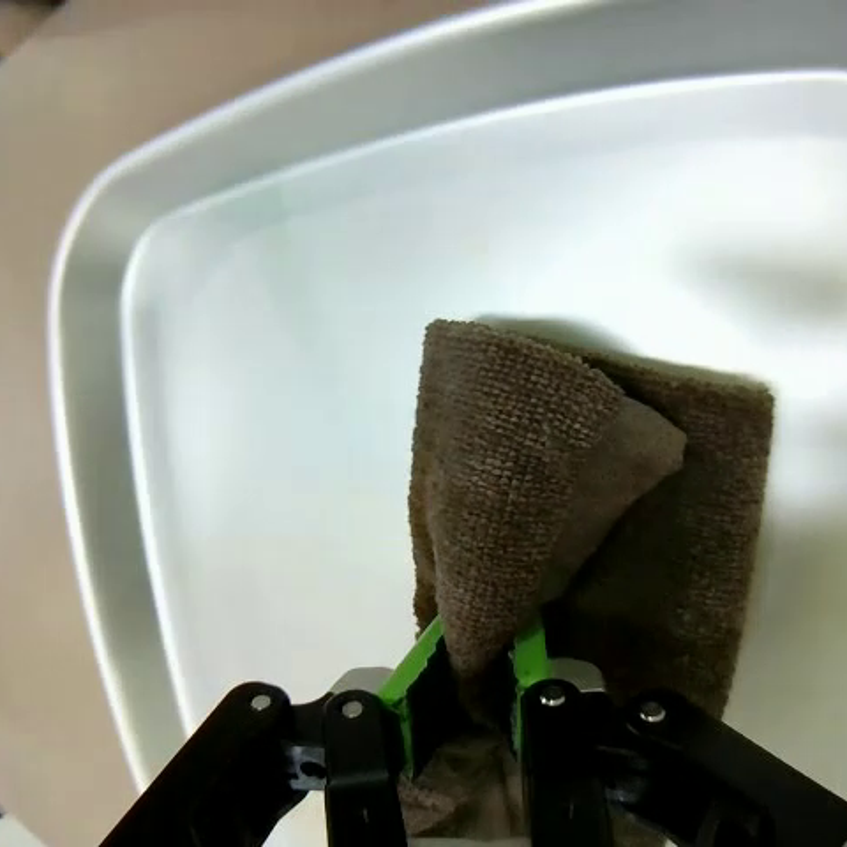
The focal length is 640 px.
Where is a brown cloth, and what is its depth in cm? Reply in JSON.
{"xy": [553, 494], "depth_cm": 11.5}
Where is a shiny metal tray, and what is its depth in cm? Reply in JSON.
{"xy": [772, 189], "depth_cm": 12.2}
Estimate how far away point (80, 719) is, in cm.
29.7
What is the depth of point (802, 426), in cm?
12.7
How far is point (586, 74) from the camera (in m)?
0.129
